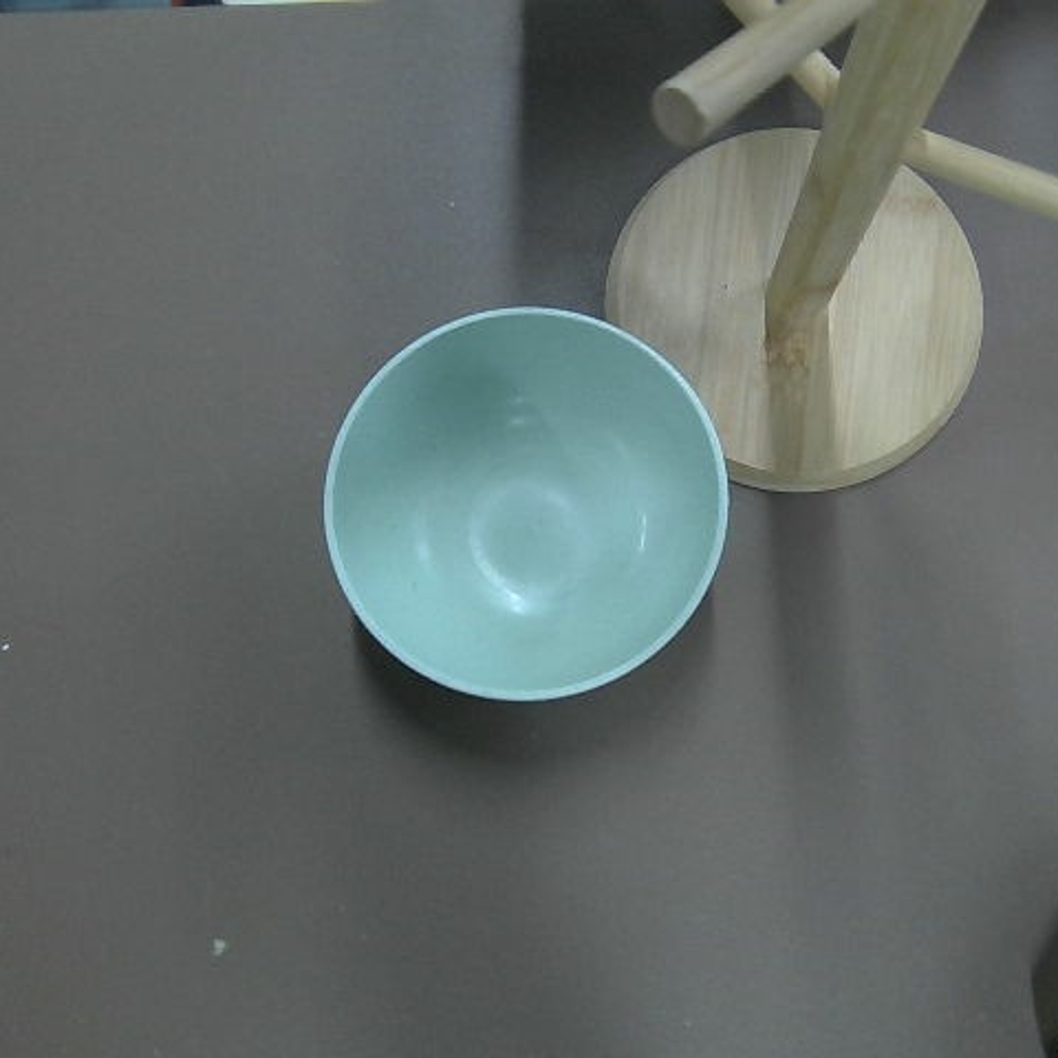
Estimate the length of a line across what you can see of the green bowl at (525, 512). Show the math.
Actual span ≈ 13.3 cm
Edges: (325, 504), (726, 504)
Span in the image = 726 - 325 = 401 px
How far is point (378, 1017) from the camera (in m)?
0.362
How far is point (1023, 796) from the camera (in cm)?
38.0
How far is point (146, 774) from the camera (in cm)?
37.6
